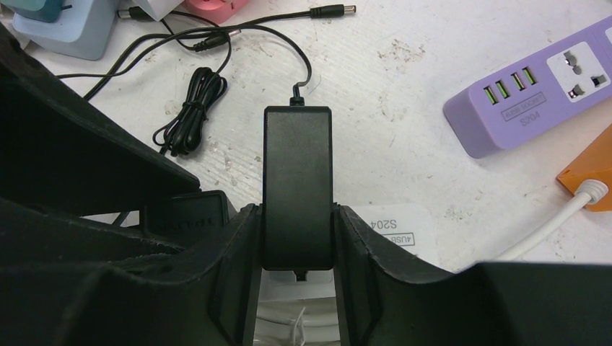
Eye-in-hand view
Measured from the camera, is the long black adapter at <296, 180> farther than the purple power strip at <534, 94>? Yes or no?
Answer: no
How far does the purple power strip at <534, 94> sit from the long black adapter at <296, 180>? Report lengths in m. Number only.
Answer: 0.177
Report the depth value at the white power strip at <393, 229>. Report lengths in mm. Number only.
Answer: 182
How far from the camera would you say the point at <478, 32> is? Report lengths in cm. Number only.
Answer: 25.1
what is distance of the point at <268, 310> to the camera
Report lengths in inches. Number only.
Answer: 7.5
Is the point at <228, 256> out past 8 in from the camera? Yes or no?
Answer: no
